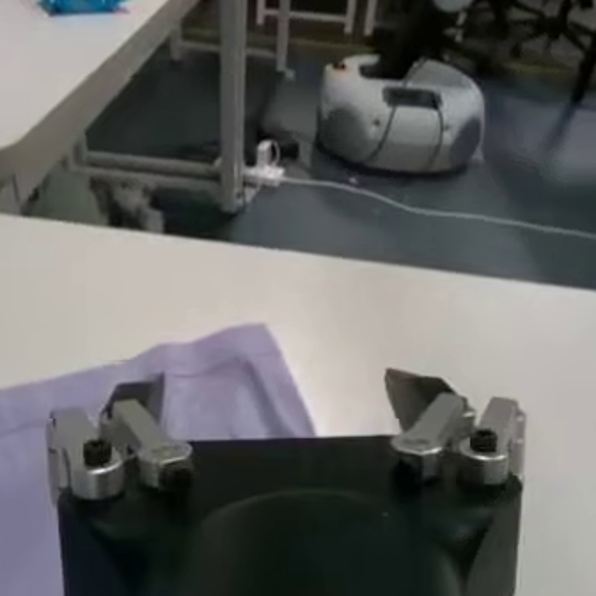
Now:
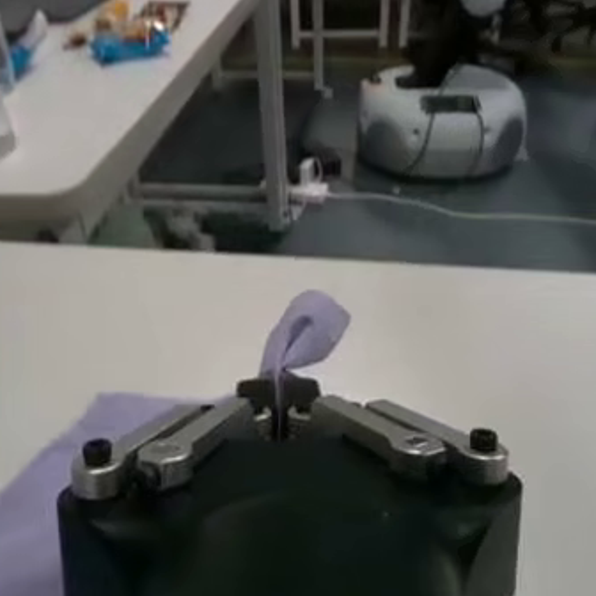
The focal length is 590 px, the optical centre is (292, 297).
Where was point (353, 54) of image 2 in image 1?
[318, 38]
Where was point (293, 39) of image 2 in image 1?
[258, 16]
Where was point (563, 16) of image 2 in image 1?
[524, 23]
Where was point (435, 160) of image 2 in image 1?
[394, 153]
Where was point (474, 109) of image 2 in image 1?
[435, 105]
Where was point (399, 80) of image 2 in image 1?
[364, 69]
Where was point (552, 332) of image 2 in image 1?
[532, 349]
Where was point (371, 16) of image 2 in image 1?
[339, 2]
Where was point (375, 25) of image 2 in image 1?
[341, 11]
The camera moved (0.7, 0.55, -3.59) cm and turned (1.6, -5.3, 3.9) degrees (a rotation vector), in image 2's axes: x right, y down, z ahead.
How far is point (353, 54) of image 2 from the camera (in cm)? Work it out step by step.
In image 1: (318, 38)
Lens distortion: small
With the camera's turn undone = (318, 38) rotated by (-1.6, 5.3, -3.9) degrees = (355, 53)
Disparity in x = 355 - 353 = 2 px, too small to triangulate
Depth by eye ≈ 325.2 cm
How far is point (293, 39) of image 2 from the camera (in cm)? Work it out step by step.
In image 1: (258, 16)
Lens distortion: small
With the camera's turn undone = (258, 16) rotated by (-1.6, 5.3, -3.9) degrees = (294, 38)
Disparity in x = 294 - 293 = 1 px, too small to triangulate
Depth by eye ≈ 342.5 cm
